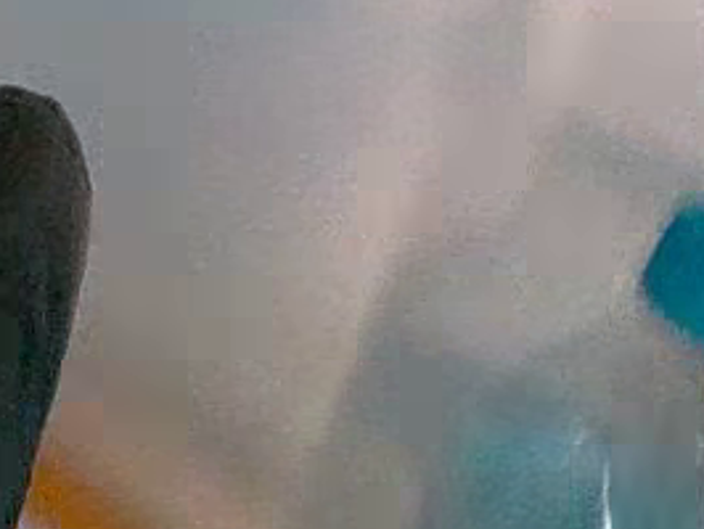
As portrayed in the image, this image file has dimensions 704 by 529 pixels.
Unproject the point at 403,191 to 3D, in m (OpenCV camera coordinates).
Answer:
(0.011, -0.016, 0.226)

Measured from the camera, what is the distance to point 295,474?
25.9cm

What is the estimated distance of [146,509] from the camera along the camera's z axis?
0.28 metres

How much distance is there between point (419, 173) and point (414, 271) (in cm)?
2.2

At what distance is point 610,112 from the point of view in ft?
0.67

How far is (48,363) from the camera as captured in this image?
8.7 cm

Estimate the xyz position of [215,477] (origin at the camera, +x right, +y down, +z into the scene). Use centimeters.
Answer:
(-3.4, 5.1, 26.7)

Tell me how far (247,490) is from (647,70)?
0.457 ft

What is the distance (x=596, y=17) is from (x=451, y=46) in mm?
30

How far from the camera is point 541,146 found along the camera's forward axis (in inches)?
8.28

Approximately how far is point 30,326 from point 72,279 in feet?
0.04

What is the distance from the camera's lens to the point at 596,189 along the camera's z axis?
0.683 ft

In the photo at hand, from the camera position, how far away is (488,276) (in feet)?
0.73

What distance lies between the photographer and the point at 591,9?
0.20 m
